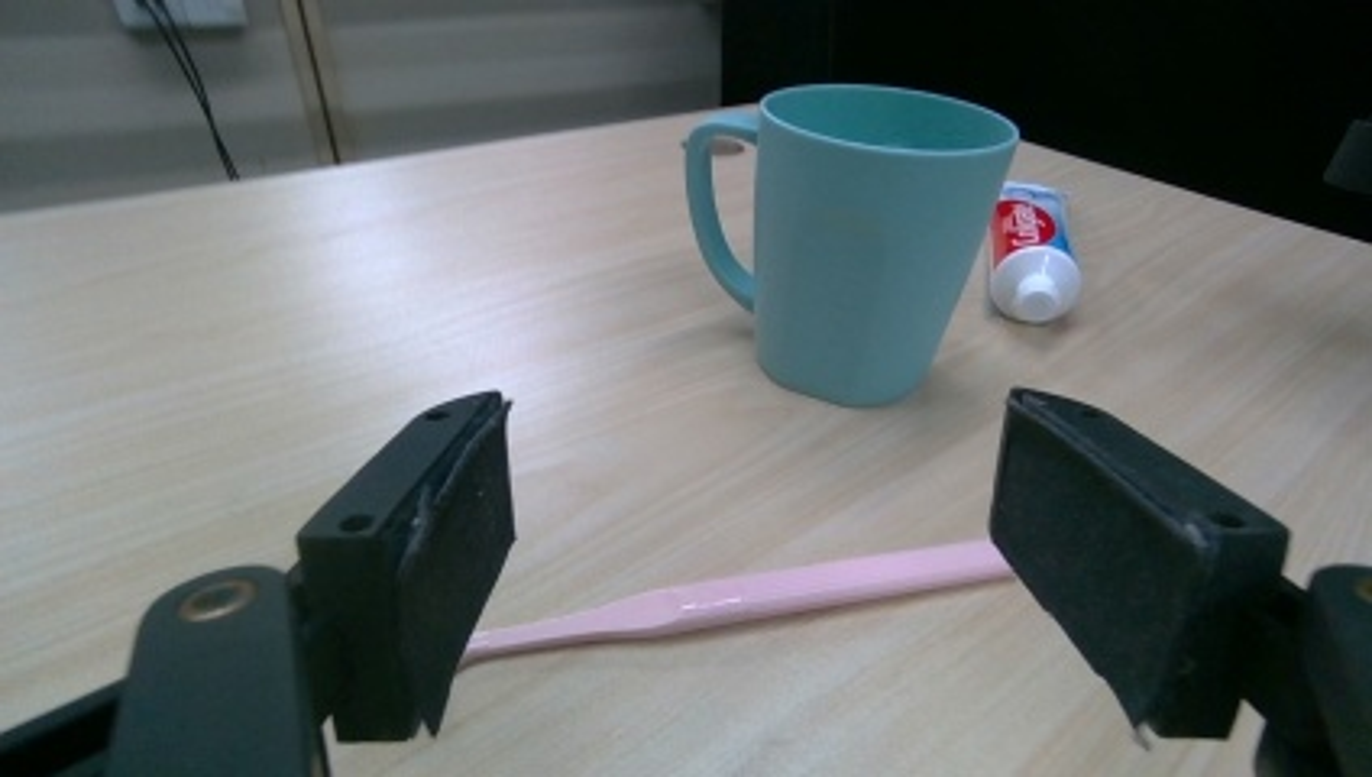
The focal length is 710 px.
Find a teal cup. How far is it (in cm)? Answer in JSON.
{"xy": [885, 160], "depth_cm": 20.7}
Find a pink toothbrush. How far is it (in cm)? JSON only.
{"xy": [749, 597], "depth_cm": 18.9}
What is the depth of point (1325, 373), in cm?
30.8
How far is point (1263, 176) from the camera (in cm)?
84.8
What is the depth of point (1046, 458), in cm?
8.7
